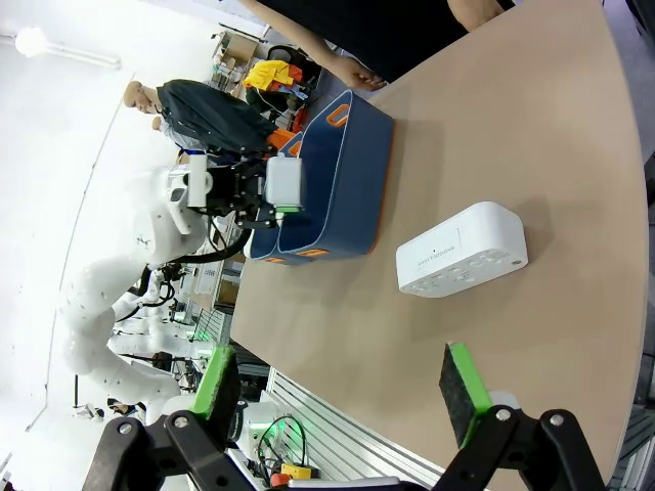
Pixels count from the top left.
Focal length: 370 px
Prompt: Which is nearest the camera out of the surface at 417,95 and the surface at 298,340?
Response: surface at 417,95

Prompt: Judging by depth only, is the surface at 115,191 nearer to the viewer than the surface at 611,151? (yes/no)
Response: no

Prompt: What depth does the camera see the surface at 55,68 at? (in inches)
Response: 159.4

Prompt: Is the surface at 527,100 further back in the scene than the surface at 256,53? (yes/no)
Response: no

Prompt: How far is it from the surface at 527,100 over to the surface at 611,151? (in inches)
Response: 5.4

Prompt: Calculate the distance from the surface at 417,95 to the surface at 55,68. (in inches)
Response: 239.8

